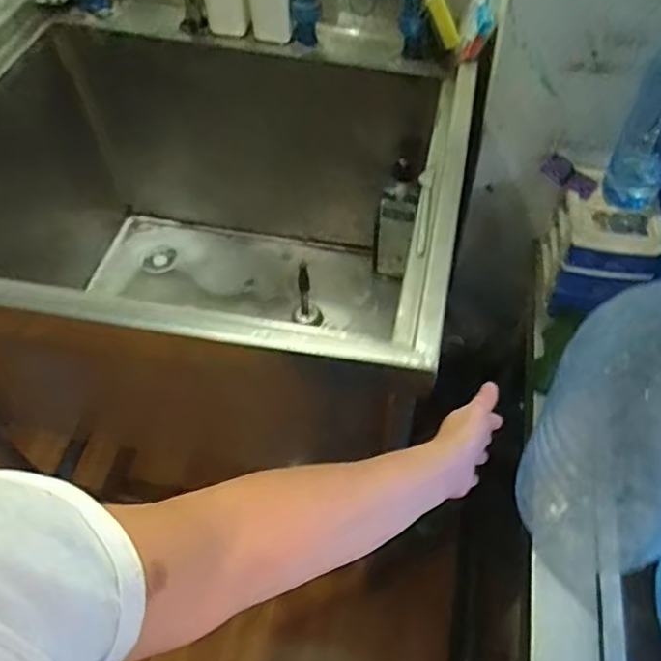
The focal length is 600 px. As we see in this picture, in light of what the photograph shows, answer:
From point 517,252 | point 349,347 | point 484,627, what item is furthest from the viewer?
point 484,627

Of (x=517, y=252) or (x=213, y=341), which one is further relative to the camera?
(x=517, y=252)

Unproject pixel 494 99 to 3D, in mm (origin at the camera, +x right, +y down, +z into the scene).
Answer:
(237, -329, 875)

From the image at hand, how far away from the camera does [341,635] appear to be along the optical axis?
1.252 meters

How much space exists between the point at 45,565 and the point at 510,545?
1144mm

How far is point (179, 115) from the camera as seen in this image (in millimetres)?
1202

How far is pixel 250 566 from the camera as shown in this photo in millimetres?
375

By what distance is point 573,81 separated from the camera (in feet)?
2.738

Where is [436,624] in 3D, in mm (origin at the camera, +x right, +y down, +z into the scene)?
(228, 635, 1227)

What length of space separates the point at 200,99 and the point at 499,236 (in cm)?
60.5

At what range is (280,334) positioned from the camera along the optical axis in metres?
0.611

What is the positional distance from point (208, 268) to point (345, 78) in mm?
454

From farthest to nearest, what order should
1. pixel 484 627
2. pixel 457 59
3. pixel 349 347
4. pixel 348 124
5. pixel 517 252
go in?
1. pixel 348 124
2. pixel 484 627
3. pixel 517 252
4. pixel 457 59
5. pixel 349 347

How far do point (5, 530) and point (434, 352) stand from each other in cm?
42.2

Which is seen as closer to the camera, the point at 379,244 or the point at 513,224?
the point at 513,224

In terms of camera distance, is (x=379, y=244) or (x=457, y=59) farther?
(x=379, y=244)

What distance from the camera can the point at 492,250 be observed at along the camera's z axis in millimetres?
1060

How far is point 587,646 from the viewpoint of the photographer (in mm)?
634

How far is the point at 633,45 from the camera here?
0.784m

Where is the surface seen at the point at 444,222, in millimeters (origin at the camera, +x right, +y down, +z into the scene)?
(132, -122, 696)

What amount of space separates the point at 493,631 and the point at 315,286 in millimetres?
796

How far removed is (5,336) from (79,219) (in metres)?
0.657

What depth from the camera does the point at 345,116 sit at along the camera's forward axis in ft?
4.263
